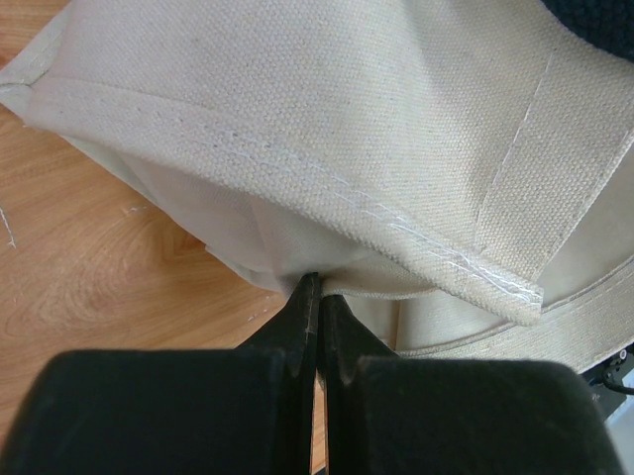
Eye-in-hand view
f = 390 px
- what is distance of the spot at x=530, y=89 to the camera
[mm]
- 93 millimetres.
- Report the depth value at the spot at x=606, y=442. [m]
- 0.031 metres.
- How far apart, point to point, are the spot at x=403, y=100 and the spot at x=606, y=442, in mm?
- 75 millimetres.
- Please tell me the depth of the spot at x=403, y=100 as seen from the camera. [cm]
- 8.8 centimetres.
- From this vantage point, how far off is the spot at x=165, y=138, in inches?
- 3.1 inches.
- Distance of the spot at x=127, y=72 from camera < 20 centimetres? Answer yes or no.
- Yes.
